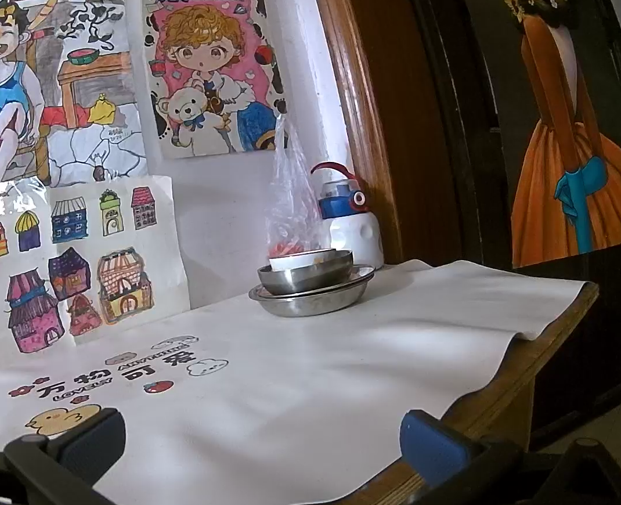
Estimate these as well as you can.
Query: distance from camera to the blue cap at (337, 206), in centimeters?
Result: 70.9
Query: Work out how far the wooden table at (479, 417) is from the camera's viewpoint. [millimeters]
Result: 250
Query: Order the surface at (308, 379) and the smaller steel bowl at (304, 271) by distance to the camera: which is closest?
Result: surface at (308, 379)
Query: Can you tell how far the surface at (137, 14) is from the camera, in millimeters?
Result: 607
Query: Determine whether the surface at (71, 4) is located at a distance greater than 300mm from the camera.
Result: yep
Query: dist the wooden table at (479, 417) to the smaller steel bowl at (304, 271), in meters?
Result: 0.310
